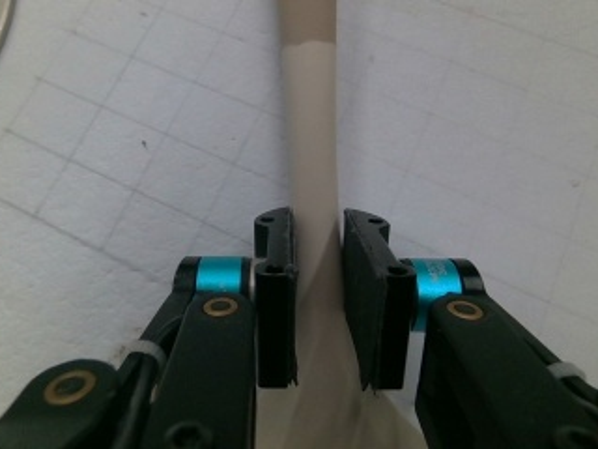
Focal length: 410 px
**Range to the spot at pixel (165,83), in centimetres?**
Maybe 13 centimetres.

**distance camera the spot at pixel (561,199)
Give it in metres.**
About 0.12 metres.

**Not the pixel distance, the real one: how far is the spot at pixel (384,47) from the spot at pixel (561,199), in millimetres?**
Roughly 70 millimetres.

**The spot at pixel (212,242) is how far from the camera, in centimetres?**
That's 12 centimetres.

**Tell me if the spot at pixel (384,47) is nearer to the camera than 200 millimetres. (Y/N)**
Y

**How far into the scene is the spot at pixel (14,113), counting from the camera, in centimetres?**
Somewhere near 12 centimetres.

